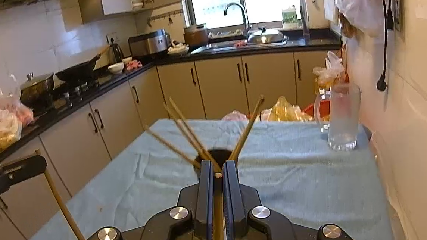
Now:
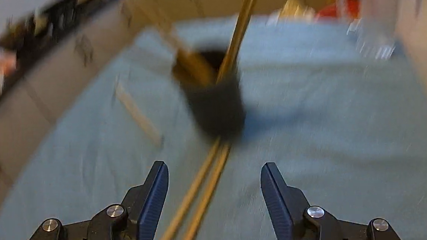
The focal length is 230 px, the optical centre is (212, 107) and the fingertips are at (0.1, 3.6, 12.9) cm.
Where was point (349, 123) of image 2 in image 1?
[313, 200]
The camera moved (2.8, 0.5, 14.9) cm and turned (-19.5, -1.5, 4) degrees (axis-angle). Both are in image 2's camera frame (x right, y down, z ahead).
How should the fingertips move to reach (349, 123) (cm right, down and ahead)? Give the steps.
Match in image 1: (313, 200)
Lens distortion: noticeable, but triangulation still works here
Corrected for the turn = (313, 200) rotated by (19.5, 1.5, -4) degrees = (316, 111)
Parallax in x = 316 - 349 = -33 px
Pixels from centre = 316 - 212 = 104 px
Depth = (focal length × move right - pixels from centre × move ahead) / parallax = (230 × 2.8 - 104 × 14.9) / (-33) = (644 - 1549.6) / (-33) = -905.6 / (-33) = 27.4 cm
Right of the camera ≈ 18.7 cm
Down from the camera ≈ 2.3 cm
From the fingertips = (right, down, depth) - fingertips = (18.7, 2.3, 27.4) - (0.1, 3.6, 12.9) = (18.6, -1.3, 14.5) cm
Would the fingertips close on that exact spot? no
